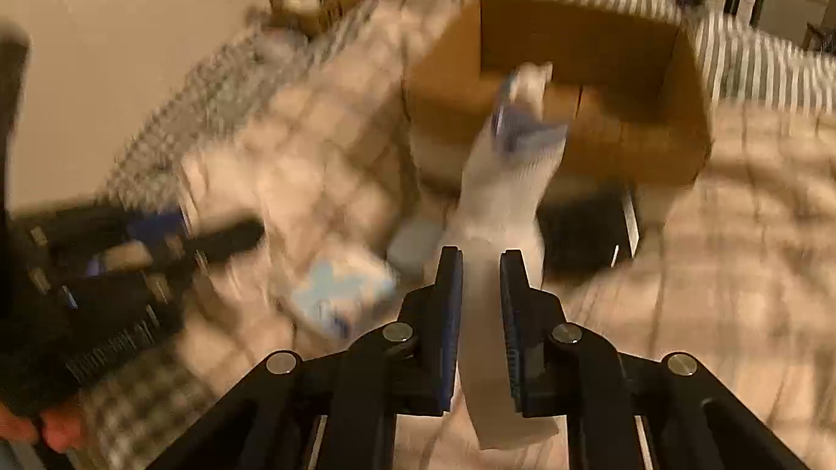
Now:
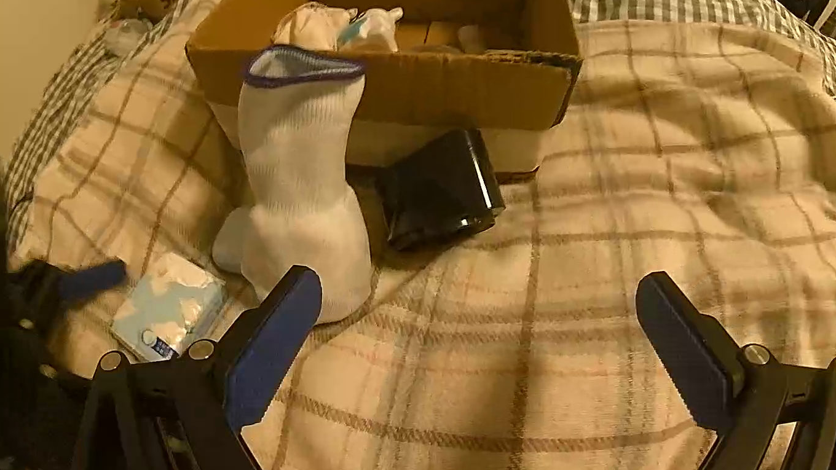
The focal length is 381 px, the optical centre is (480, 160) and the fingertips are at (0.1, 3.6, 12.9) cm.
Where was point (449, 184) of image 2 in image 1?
[608, 226]
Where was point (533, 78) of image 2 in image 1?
[680, 154]
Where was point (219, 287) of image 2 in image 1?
[395, 280]
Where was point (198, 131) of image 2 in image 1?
[379, 149]
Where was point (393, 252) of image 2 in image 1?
[551, 270]
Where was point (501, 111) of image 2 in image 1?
[647, 175]
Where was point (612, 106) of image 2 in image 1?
[726, 177]
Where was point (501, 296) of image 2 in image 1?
[636, 313]
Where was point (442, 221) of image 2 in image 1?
[598, 254]
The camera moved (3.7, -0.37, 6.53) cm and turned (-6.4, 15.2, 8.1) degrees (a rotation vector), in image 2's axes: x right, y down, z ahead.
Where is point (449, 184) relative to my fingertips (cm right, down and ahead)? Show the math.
Same point in image 1: (608, 226)
Lens distortion: too large to triangulate
Depth ≈ 18.5 cm
Right of the camera = (x − centre x) × depth / focal length = (449 − 480) × 18.5 / 381 = -1.5 cm
Down from the camera = (y − centre y) × depth / focal length = (184 − 160) × 18.5 / 381 = 1.2 cm
Offset = (right, down, depth) − fingertips = (-1.5, 1.2, 18.5) − (0.1, 3.6, 12.9) = (-1.6, -2.4, 5.6) cm
If I closed now, would that point be between the fingertips? no
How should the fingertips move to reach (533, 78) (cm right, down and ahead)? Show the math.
Same point in image 1: (680, 154)
Lens distortion: too large to triangulate
Depth ≈ 17.3 cm
Right of the camera = (x − centre x) × depth / focal length = (533 − 480) × 17.3 / 381 = 2.4 cm
Down from the camera = (y − centre y) × depth / focal length = (78 − 160) × 17.3 / 381 = -3.7 cm
Offset = (right, down, depth) − fingertips = (2.4, -3.7, 17.3) − (0.1, 3.6, 12.9) = (2.3, -7.3, 4.4) cm
If I closed now, would that point be between the fingertips? no
